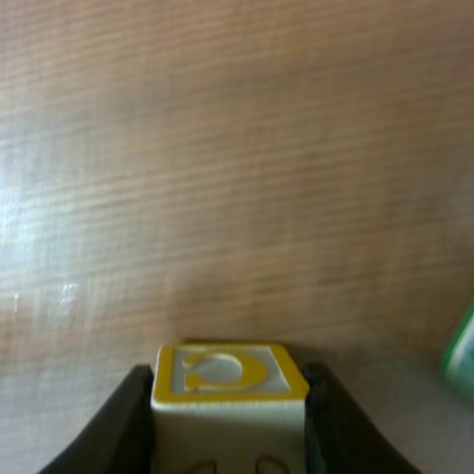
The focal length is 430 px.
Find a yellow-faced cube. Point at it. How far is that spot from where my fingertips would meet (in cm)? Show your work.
Where the fingertips would meet: pixel (230, 389), depth ≈ 9.5 cm
Yellow-faced cube: pixel (228, 399), depth ≈ 7.7 cm
Forward = object depth - fingertip depth = 7.7 - 9.5 = -1.8 cm
Right of the fingertips ≈ 0.0 cm
Down from the fingertips ≈ -0.5 cm
Straight-line distance = √(forward² + right² + down²) = √((-1.8)² + 0.0² + (-0.5)²) = 1.9 cm
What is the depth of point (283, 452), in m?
0.077
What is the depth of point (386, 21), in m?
0.102
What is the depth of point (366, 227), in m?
0.106
